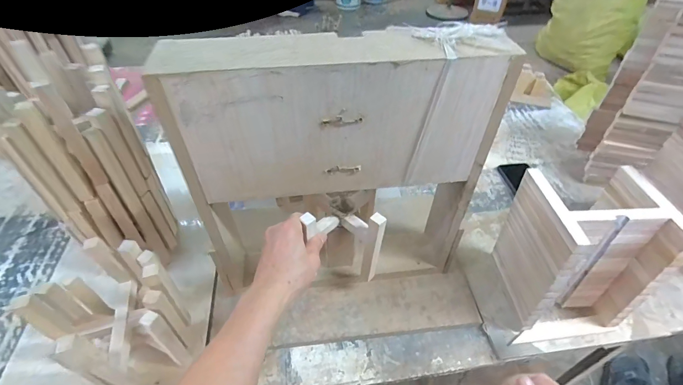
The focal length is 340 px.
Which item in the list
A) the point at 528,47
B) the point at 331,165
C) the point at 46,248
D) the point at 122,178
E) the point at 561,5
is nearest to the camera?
the point at 331,165

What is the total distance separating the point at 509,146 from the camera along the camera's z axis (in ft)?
3.058

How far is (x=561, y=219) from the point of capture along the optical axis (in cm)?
45.9

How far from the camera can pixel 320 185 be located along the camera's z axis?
1.465 ft

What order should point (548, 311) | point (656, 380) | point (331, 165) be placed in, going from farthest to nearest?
1. point (656, 380)
2. point (548, 311)
3. point (331, 165)

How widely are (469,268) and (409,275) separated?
12.2cm

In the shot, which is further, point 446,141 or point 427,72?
point 446,141

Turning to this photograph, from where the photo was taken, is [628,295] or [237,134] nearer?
[237,134]

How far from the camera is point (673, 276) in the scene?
0.672 meters

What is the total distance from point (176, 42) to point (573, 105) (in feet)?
7.124

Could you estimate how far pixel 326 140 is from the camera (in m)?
0.398

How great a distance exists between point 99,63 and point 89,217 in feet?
0.719

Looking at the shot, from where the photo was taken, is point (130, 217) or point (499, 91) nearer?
point (499, 91)

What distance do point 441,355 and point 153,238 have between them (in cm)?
54.1

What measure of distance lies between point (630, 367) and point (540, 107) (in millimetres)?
876

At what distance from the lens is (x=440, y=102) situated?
38.3 cm

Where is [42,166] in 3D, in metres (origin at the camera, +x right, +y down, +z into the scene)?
(-0.383, -0.033, 0.439)

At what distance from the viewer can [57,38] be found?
0.674 metres

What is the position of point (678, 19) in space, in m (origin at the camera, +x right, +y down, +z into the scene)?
(0.564, -0.289, 0.573)

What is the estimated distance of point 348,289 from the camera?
2.075ft

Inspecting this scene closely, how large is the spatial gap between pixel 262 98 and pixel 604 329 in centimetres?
64.5

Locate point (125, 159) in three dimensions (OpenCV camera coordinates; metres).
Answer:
(-0.318, -0.049, 0.504)

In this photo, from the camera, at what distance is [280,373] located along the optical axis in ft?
1.787
